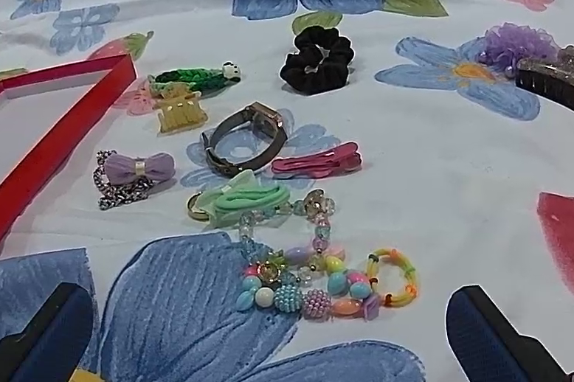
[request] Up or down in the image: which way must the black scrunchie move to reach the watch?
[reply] Down.
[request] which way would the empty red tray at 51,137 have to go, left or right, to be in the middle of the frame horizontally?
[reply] Right.
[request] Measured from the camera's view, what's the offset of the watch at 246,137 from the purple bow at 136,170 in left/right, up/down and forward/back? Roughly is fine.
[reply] Right by 3 inches, up by 1 inch and forward by 2 inches.
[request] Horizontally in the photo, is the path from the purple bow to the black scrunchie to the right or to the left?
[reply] Right.
